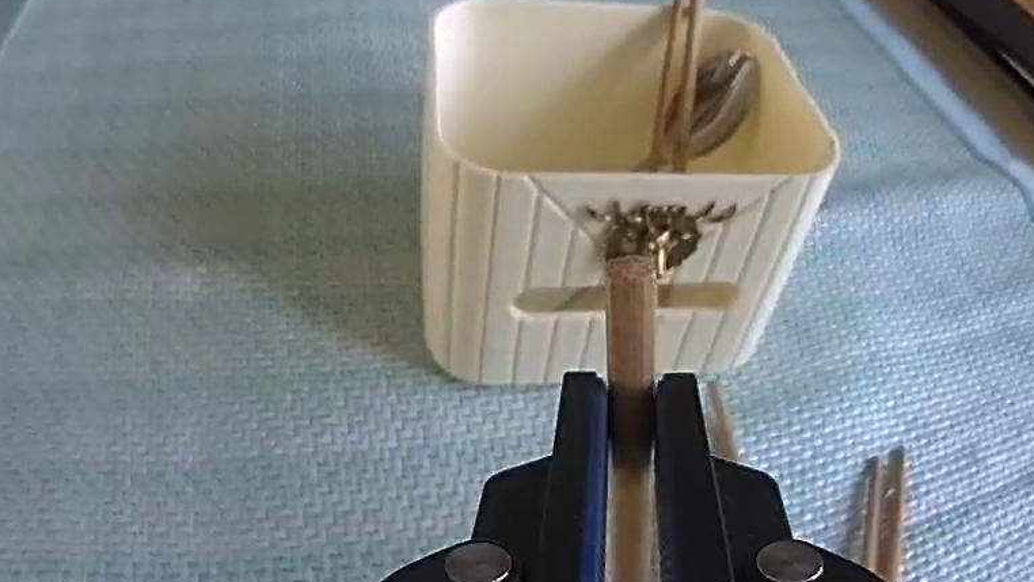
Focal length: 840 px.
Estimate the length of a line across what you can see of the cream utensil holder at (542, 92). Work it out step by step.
Actual span ≈ 15.4 cm
Edge pixels: (422, 188), (820, 203)
Apparent span = √((820 - 422)² + (203 - 188)²) = 398 px
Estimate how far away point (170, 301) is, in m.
0.362
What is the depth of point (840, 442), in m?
0.370
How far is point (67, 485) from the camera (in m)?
0.278
